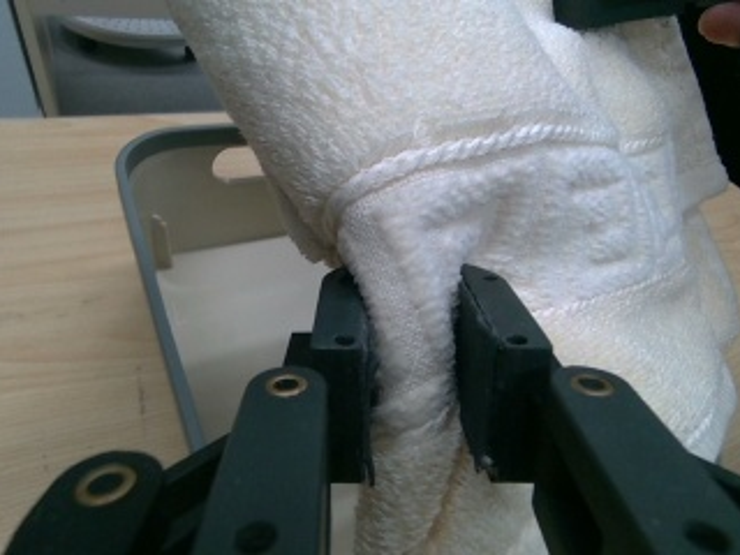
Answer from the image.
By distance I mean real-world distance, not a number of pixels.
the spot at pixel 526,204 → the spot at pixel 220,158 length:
27.2 centimetres.
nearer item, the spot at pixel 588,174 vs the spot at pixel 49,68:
The spot at pixel 588,174.
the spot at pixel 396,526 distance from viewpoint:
9.2 centimetres.
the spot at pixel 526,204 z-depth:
10.3 centimetres.
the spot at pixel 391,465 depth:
9.1 centimetres.
